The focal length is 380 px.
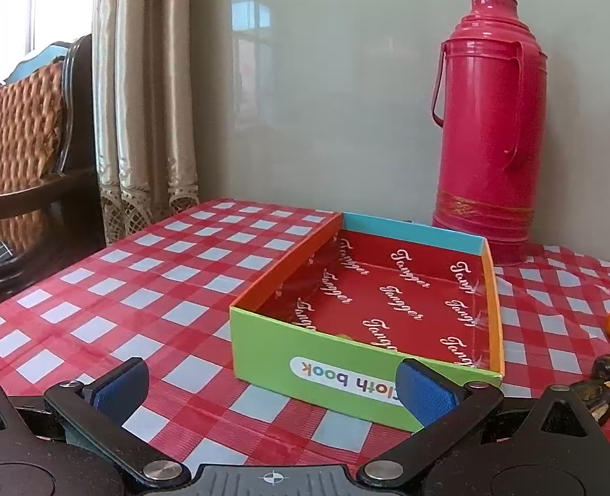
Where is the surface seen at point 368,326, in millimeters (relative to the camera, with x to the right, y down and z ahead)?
(54, 65, 311)

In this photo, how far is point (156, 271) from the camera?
39.4 centimetres

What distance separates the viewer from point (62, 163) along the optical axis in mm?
673

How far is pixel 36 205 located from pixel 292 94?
20.61 inches

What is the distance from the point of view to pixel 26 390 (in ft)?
0.669

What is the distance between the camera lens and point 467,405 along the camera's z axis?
82mm

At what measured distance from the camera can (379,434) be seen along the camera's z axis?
0.203 m

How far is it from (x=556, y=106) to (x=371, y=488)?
632 millimetres

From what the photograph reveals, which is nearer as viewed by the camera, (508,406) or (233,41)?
(508,406)

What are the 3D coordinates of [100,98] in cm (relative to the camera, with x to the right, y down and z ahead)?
(-37.8, -29.1, 59.6)

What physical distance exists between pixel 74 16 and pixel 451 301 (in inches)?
50.85

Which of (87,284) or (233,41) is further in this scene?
(233,41)

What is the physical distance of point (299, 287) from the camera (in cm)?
33.4

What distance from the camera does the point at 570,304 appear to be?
13.93 inches

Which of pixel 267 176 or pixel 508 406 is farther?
pixel 267 176

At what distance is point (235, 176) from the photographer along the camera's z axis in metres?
0.729

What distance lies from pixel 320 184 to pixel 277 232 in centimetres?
18.5
